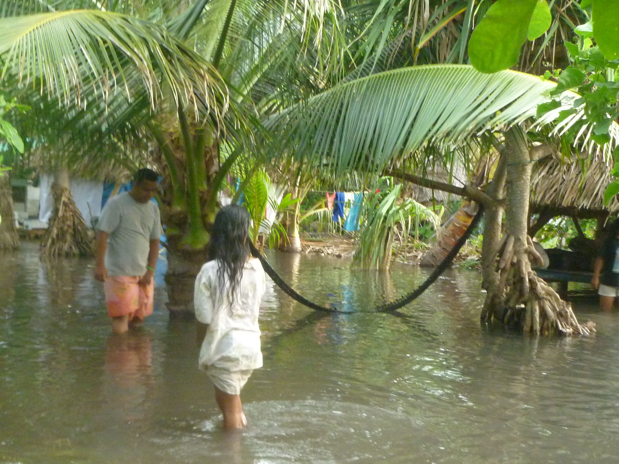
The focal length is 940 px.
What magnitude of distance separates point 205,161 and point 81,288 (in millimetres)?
4325

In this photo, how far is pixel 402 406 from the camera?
6.80 meters

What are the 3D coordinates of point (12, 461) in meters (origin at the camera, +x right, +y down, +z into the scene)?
(-1.61, 1.25, 5.14)

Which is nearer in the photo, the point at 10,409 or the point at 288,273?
the point at 10,409

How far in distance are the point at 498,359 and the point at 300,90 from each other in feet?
11.7

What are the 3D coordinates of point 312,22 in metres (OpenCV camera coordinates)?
(0.04, -1.91, 8.79)

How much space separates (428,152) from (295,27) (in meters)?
1.80

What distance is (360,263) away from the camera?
20.1m

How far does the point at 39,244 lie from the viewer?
23.1 metres

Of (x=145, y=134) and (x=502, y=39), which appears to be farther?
(x=145, y=134)

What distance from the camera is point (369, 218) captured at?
740 inches

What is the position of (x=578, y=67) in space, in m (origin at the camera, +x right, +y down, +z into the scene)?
(0.87, -0.53, 3.04)

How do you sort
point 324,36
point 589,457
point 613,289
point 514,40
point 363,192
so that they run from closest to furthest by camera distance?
point 514,40
point 589,457
point 324,36
point 613,289
point 363,192

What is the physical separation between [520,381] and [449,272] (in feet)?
42.2

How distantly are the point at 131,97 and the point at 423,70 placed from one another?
8.93ft

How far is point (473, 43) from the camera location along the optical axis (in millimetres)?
1399

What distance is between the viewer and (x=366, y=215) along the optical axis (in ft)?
62.2

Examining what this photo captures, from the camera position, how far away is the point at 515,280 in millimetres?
11157

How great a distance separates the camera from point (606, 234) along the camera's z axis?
13468 mm

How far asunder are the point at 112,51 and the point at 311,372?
3077mm

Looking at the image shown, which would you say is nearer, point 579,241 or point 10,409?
point 10,409

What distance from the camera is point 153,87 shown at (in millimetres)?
8008

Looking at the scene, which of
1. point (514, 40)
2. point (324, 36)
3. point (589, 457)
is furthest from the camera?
point (324, 36)
